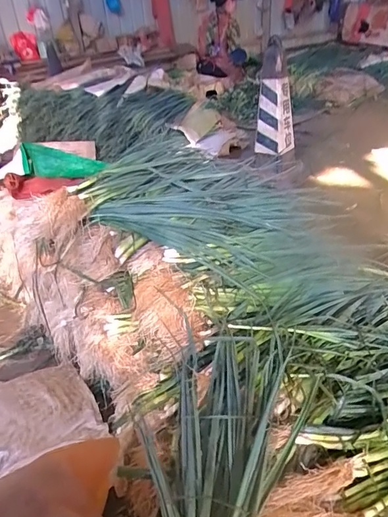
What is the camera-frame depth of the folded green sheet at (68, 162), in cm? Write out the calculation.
Opposite edges: (21, 155), (105, 167)
Physical size parallel to the image plane ≈ 31.1 cm
Apparent size = √((105 − 21)² + (167 − 155)²) = 85 px
Focal length ≈ 390 px
Distance from the camera = focal length × physical size / apparent size = 390 × 31.1 / 85 = 142.7 cm
